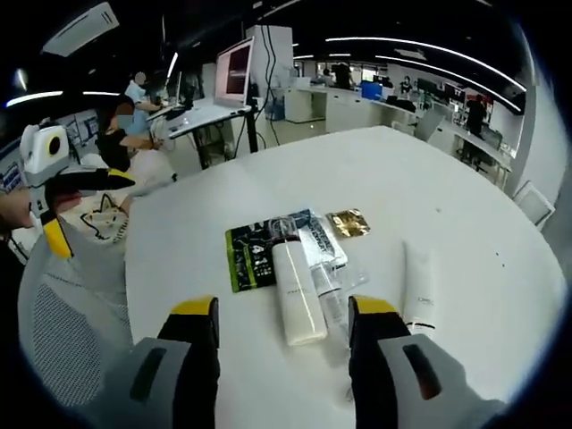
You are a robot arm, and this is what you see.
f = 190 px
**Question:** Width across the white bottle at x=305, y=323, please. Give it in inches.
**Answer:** around 1.5in

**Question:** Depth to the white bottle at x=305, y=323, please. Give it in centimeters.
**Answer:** around 15.5cm

